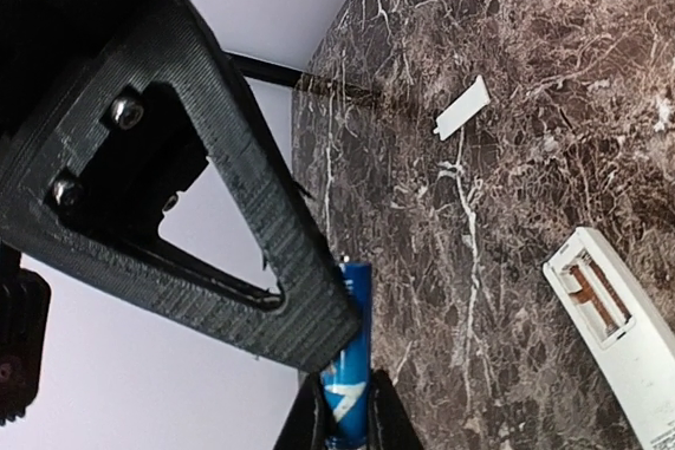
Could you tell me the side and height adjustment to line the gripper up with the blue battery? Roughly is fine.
left: 0 centimeters and up: 2 centimeters
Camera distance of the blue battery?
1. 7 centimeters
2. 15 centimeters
1.
